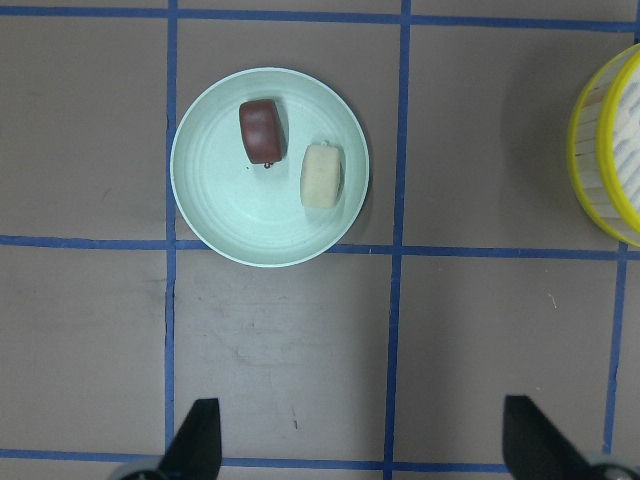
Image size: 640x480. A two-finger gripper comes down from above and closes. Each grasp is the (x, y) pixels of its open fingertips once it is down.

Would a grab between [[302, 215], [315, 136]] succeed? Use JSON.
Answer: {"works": true}

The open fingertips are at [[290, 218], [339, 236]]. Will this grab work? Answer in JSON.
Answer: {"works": false, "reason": "misses"}

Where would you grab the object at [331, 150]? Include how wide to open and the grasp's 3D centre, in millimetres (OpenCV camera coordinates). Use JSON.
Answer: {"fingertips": [[292, 175], [349, 181]], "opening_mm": 60, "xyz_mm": [-4, -63, 477]}

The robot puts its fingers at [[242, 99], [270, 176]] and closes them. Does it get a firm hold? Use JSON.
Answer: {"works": true}

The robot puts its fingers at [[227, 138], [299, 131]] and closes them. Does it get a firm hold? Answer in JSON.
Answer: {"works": true}

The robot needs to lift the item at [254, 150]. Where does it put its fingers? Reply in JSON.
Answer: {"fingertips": [[235, 140], [291, 132]]}

